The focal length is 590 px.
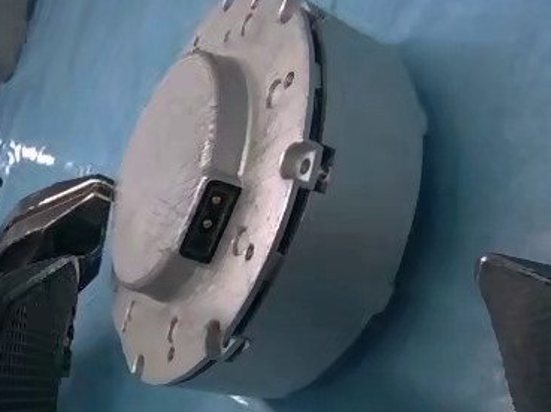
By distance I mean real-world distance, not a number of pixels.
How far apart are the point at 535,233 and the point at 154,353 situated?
7.7 cm

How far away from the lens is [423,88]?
14.2 centimetres

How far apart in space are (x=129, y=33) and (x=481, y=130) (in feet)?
0.810

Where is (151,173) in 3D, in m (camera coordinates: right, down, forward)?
(-0.028, -0.007, 0.129)

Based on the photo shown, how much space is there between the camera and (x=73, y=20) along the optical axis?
0.457 metres

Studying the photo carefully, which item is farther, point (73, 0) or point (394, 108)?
point (73, 0)

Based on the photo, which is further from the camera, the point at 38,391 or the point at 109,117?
the point at 109,117

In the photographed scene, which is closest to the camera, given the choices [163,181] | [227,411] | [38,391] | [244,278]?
[38,391]

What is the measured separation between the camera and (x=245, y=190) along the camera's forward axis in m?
0.108

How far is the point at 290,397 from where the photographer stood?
145 millimetres

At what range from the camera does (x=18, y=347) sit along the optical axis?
2.86 inches

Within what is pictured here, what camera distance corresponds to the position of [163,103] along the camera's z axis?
0.439 feet

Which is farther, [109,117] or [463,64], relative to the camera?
[109,117]

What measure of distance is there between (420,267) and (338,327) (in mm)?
25

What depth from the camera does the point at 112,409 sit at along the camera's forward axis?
0.707 ft

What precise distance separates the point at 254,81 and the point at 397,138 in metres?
0.030

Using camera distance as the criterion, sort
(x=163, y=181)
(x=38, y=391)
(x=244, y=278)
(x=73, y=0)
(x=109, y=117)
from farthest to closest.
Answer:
(x=73, y=0), (x=109, y=117), (x=163, y=181), (x=244, y=278), (x=38, y=391)

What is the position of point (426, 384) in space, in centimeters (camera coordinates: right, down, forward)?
(2.9, 3.5, 11.7)

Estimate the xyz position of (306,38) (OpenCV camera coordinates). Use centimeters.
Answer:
(0.5, -3.0, 10.8)

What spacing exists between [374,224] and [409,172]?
0.012m

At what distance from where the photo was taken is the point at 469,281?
11.7 cm

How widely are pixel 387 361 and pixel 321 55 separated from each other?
0.064 meters

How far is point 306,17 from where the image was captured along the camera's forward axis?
11.0 cm
